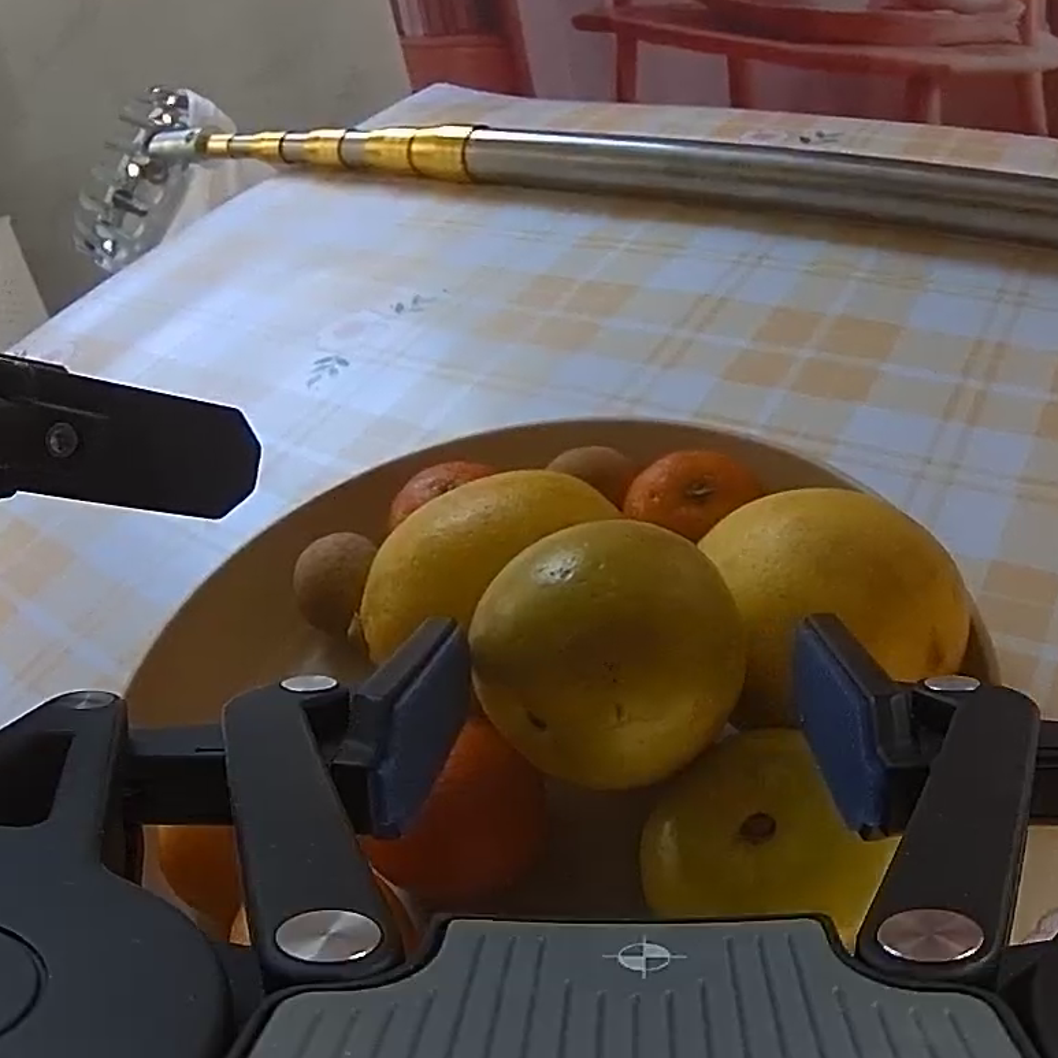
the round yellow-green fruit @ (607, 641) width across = 4 cm
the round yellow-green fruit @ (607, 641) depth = 13 cm
